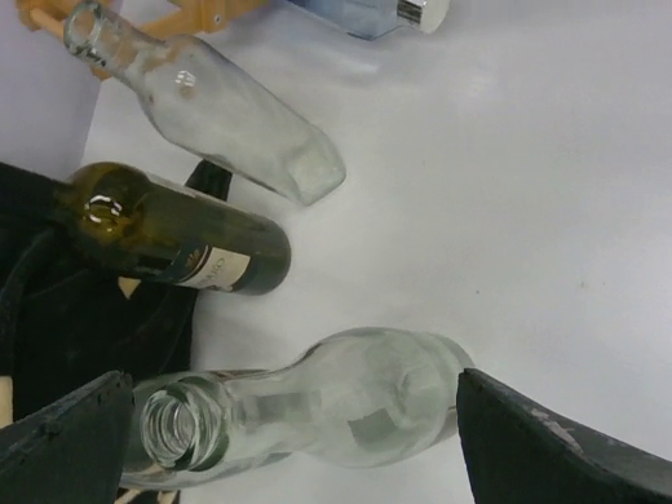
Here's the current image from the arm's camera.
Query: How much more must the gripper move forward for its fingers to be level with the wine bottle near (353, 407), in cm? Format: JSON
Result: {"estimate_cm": 5.1}
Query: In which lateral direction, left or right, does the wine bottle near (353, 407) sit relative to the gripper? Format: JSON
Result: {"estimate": "right"}
